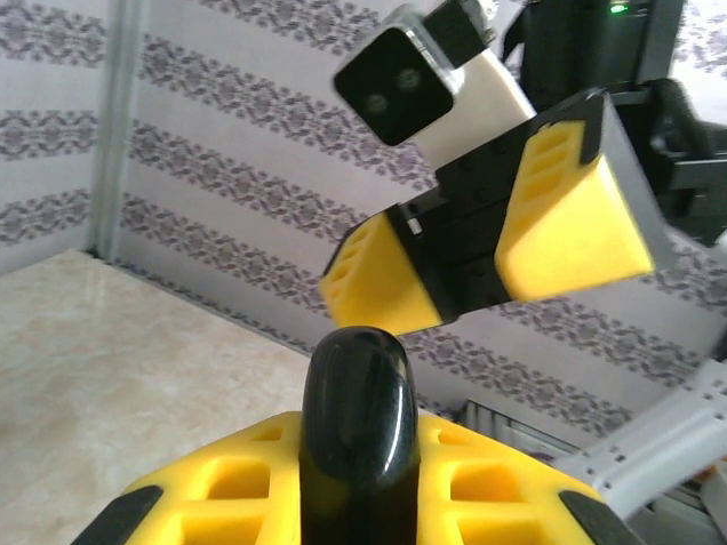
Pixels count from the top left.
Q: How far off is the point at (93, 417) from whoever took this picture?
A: 0.50 m
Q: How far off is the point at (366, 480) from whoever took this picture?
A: 0.06 m
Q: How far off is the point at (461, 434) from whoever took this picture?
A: 0.08 m
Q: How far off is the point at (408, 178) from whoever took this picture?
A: 0.68 m
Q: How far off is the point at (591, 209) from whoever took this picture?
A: 0.12 m
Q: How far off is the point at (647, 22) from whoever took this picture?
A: 0.22 m
